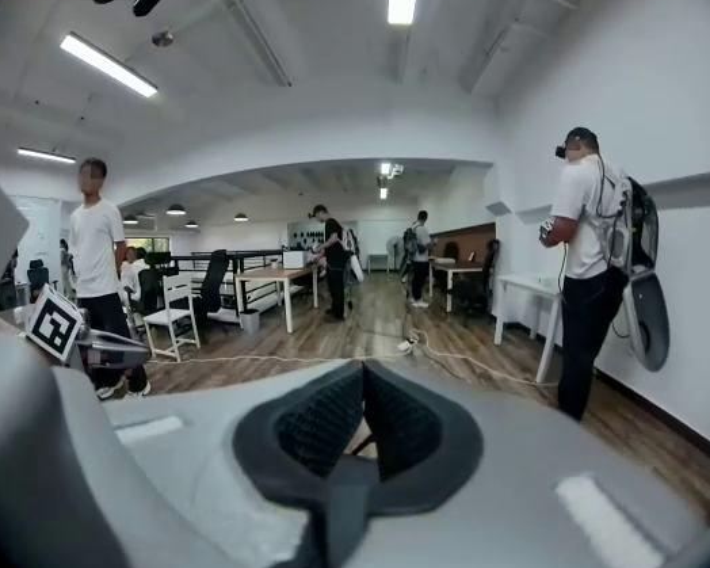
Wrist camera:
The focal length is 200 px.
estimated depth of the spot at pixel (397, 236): 5.93 meters.
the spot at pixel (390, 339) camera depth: 2.43 meters.
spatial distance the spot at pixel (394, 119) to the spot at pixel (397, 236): 3.95 meters.
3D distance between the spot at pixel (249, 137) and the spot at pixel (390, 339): 3.35 meters.
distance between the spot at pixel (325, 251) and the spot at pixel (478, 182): 2.96 meters.
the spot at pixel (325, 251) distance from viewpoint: 2.96 meters.
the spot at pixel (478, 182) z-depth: 3.01 meters.
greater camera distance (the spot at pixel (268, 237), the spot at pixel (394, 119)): The spot at pixel (268, 237).
